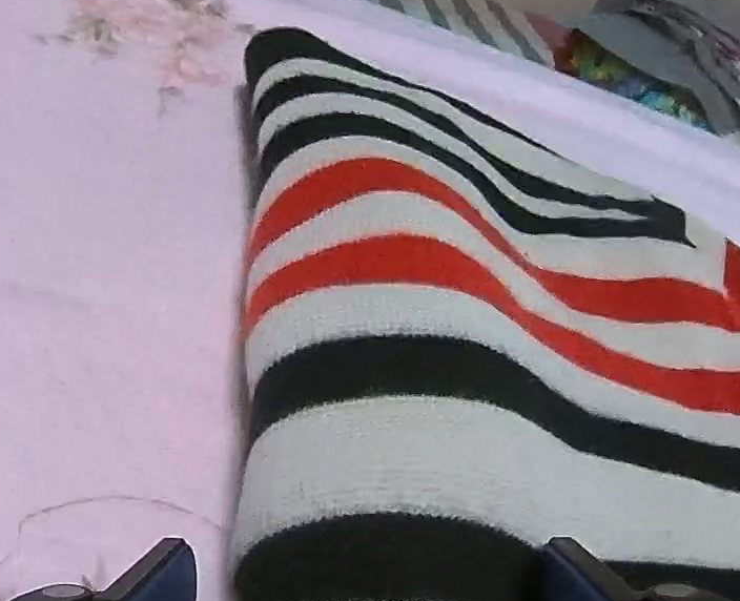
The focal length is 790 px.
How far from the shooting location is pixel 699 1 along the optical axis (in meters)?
1.346

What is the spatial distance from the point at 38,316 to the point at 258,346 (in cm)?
6.1

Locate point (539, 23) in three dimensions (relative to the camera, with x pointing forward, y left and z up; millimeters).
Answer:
(1749, -395, 657)

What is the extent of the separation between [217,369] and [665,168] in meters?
0.347

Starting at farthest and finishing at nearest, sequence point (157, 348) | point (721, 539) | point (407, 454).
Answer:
point (157, 348)
point (721, 539)
point (407, 454)

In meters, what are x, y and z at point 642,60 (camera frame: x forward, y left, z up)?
(1.311, -0.485, 0.438)

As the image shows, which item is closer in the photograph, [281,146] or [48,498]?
[48,498]

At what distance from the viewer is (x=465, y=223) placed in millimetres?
210

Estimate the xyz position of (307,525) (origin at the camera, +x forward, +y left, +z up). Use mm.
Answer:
(138, 11, -40)

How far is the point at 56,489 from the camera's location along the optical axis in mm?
156

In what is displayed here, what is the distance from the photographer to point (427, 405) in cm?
15.6

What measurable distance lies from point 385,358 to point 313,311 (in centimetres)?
2.2

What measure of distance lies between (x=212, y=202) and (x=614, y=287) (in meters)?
0.137

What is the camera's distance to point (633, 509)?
0.166 meters

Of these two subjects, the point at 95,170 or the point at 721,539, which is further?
the point at 95,170

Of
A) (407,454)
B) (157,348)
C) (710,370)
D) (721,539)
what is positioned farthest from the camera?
(710,370)

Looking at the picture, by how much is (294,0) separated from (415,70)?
0.291ft

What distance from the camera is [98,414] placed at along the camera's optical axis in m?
0.176

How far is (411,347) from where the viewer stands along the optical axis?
0.167m

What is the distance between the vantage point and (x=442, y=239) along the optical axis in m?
0.196

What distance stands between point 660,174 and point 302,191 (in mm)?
299

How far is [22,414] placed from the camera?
167mm

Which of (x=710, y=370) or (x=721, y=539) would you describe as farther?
(x=710, y=370)
